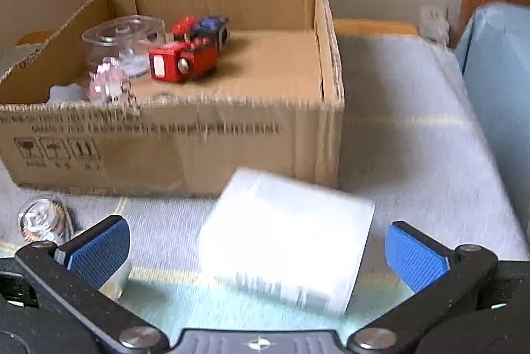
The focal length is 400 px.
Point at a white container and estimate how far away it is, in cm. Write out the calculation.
Position in the image: (277, 236)
Edge pixels: (208, 217), (360, 260)
Size in the image = sqrt((360 - 208)^2 + (260 - 217)^2) = 158 px
True size: about 8.2 cm
Depth = focal length * true size / size in the image = 400 * 8.2 / 158 = 20.8 cm
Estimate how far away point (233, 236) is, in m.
0.201
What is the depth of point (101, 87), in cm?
28.4
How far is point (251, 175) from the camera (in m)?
0.234
